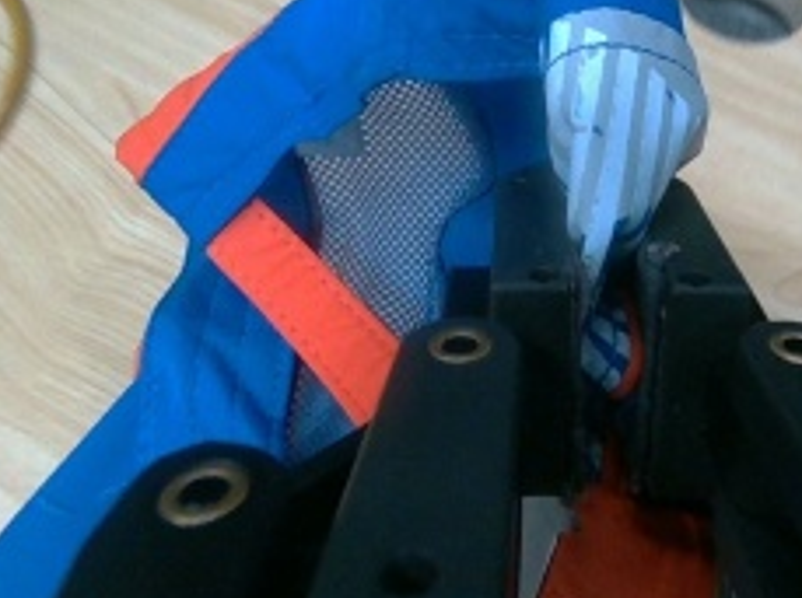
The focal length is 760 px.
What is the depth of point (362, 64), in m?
0.114
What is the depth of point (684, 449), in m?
0.084
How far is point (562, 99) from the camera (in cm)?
9.4
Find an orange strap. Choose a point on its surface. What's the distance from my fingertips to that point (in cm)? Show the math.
Where the fingertips would meet: at (569, 254), depth ≈ 11.2 cm
Orange strap: at (313, 309), depth ≈ 10.5 cm
Forward = object depth - fingertip depth = 10.5 - 11.2 = -0.7 cm
Right of the fingertips ≈ -3.6 cm
Down from the fingertips ≈ 0.7 cm
Distance = √(forward² + right² + down²) = √((-0.7)² + (-3.6)² + 0.7²) = 3.7 cm
